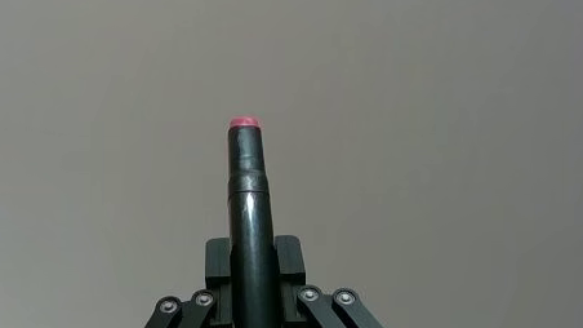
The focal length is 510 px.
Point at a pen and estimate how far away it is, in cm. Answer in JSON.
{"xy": [247, 224], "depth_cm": 15.6}
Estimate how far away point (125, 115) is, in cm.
31.4
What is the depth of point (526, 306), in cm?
24.1
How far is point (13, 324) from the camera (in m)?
0.345
